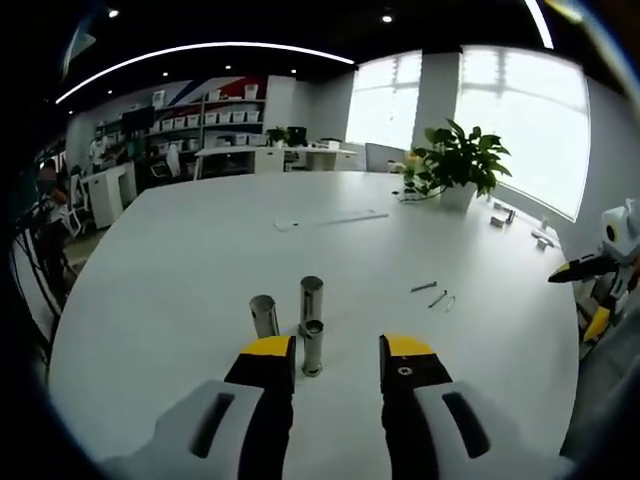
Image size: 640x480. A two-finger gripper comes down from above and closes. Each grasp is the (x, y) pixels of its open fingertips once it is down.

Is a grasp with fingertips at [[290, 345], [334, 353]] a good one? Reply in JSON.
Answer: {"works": true}

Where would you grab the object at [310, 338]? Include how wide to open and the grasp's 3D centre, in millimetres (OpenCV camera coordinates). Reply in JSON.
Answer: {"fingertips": [[288, 347], [335, 352]], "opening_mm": 36, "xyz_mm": [-17, 81, 147]}

